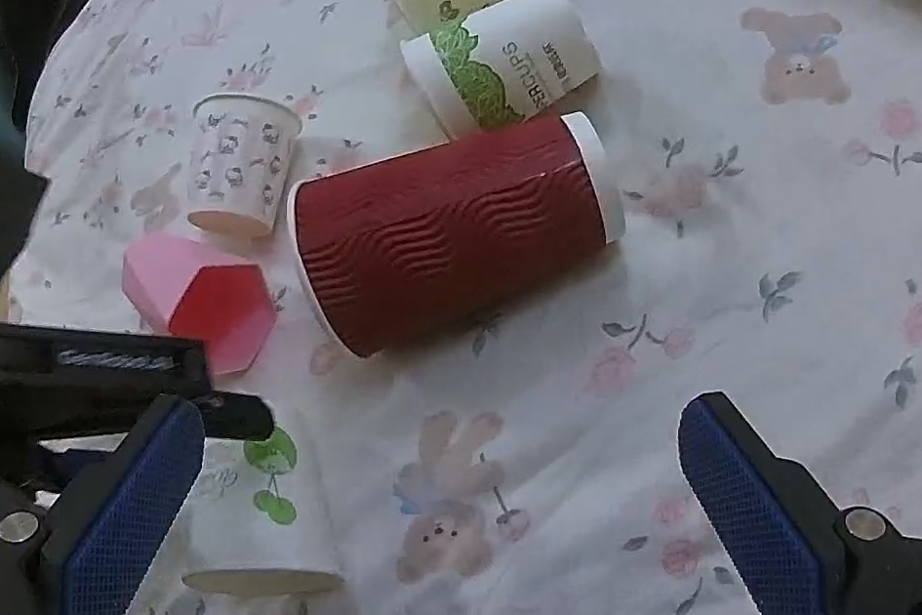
> From the camera's view, which side of the white cup located at (250, 135) should you push, right or left, to slide it toward the red ribbed cup located at (407, 245)?
left
> If the photo is rotated 180 degrees, on which side of the red ribbed cup located at (407, 245) does the white cup located at (250, 135) appear, right or left?
right
